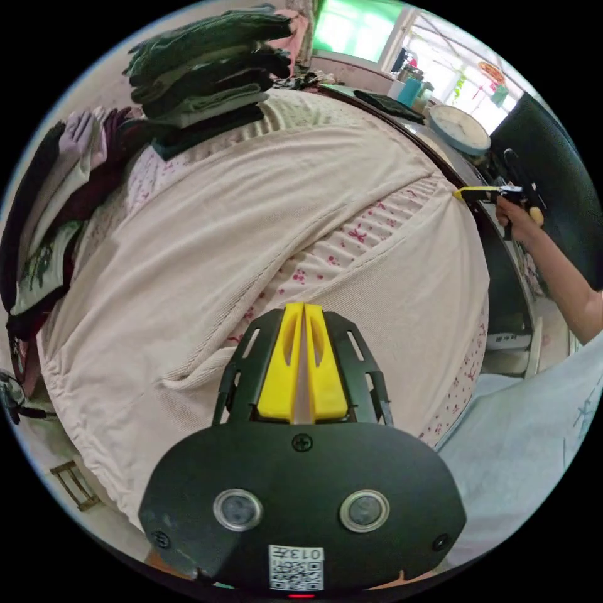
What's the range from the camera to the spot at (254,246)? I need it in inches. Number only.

6.6

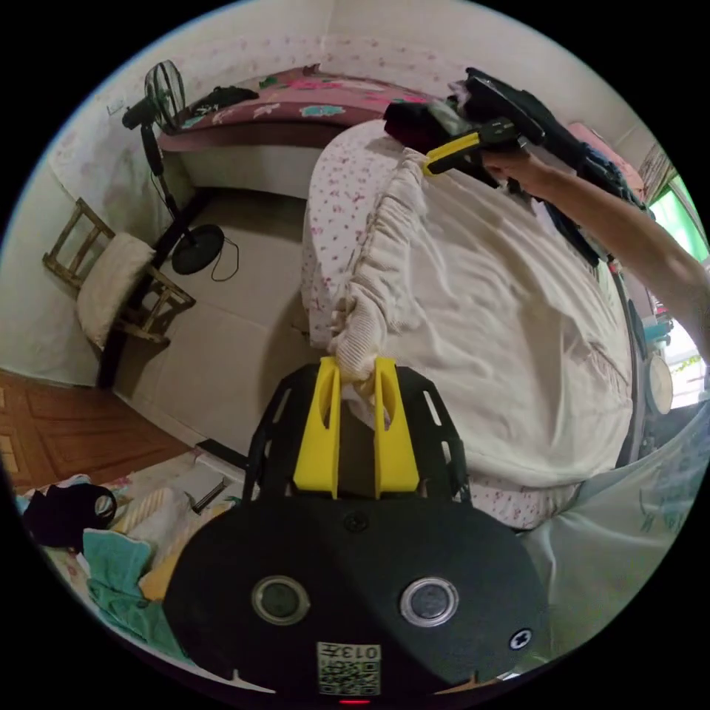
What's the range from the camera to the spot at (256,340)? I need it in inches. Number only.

32.3

